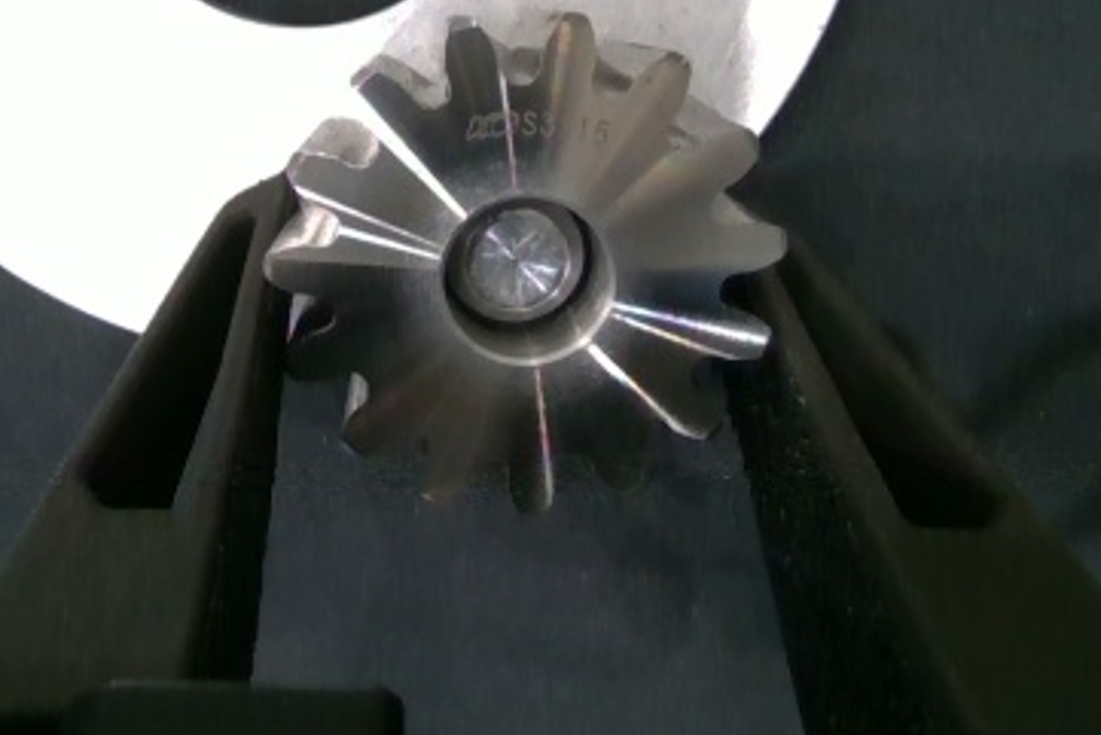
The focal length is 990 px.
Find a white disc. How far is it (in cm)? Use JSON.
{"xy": [71, 102], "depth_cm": 13.0}
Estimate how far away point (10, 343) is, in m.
0.14
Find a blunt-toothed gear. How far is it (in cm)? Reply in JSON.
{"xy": [513, 257], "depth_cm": 9.7}
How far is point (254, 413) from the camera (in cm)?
8.9
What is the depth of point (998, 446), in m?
0.15
